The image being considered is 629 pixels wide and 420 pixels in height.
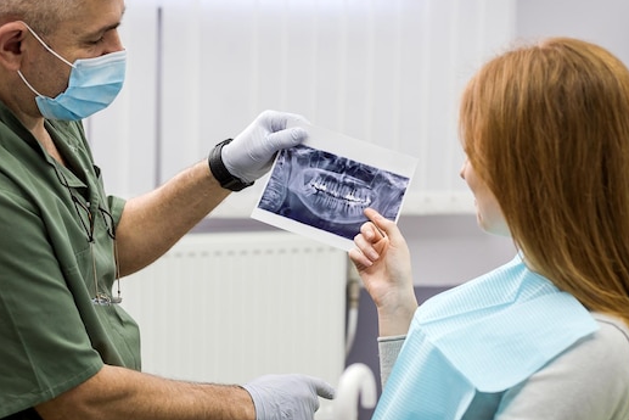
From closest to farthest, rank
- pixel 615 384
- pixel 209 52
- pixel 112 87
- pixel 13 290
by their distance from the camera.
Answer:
pixel 615 384, pixel 13 290, pixel 112 87, pixel 209 52

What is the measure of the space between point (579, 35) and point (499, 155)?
1.86 metres

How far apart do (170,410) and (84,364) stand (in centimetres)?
15

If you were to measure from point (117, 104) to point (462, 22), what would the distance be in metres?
0.95

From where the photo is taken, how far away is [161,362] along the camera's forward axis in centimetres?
263

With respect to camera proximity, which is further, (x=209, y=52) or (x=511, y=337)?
(x=209, y=52)

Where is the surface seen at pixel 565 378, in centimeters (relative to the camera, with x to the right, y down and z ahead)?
(28, 19, 112)

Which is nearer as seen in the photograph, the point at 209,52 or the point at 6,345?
the point at 6,345

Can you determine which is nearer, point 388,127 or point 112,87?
point 112,87

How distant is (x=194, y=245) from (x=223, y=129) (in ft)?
1.02

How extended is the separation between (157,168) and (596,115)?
1649mm

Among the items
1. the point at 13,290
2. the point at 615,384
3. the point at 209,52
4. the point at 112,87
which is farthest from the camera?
the point at 209,52

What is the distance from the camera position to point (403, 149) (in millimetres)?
2767

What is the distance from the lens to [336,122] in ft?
8.87

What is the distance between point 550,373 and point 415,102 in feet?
5.53

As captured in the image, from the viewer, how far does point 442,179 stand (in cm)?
280

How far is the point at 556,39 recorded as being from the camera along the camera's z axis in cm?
123

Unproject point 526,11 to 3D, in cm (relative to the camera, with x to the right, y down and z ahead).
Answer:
(61, -57, 289)

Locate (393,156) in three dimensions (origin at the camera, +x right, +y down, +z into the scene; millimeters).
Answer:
(125, -85, 1598)

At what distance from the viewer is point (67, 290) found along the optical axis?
55.4 inches

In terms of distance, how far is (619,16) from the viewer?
115 inches

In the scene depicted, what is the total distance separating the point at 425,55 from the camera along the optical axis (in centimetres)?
272

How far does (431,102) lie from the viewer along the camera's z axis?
9.06ft
